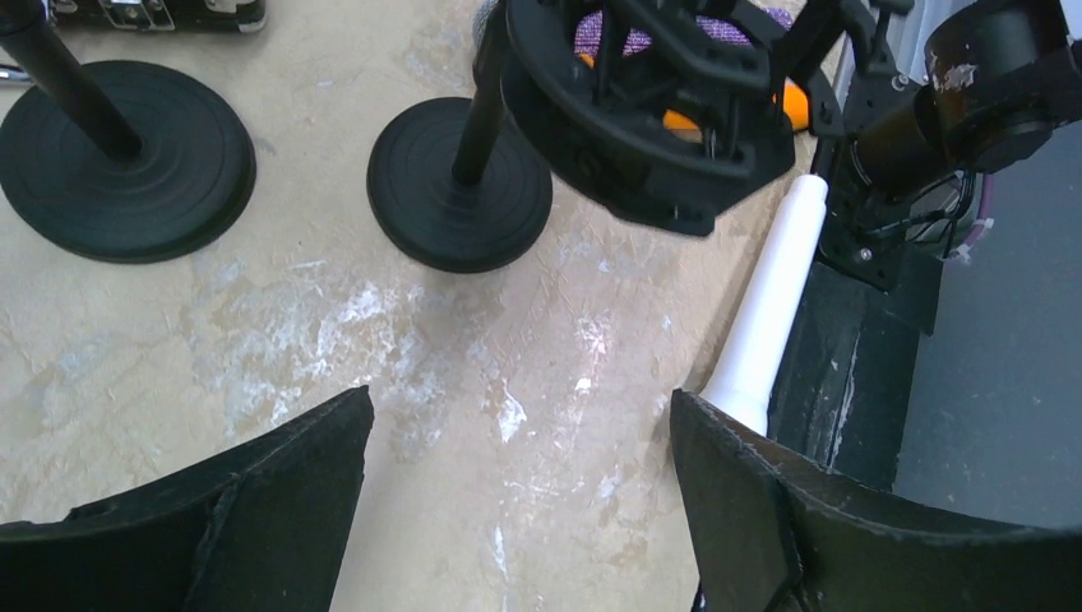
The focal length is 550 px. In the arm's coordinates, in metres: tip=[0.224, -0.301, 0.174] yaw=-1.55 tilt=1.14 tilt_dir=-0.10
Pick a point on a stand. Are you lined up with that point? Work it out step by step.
Stand: pixel (125, 143)
Going straight down, the gripper lands at: (459, 436)
Error right in the picture ≈ -0.169 m
Error up in the picture ≈ 0.134 m
Picture right, in the arm's axes = (cos(yaw), sin(yaw)) = (cos(-1.55), sin(-1.55)) = (0.021, -1.000)
Picture up, in the arm's axes = (-sin(yaw), cos(yaw)) = (1.000, 0.021)
Move = error right * picture right + error up * picture up = -0.169 * (0.021, -1.000) + 0.134 * (1.000, 0.021) = (0.130, 0.172) m
Goal = tip + move = (0.224, -0.301) + (0.130, 0.172) = (0.354, -0.129) m
Length of the move = sqrt(0.130^2 + 0.172^2) = 0.216 m
Lined up (within 0.02 m)? 0.216 >= 0.02, so no
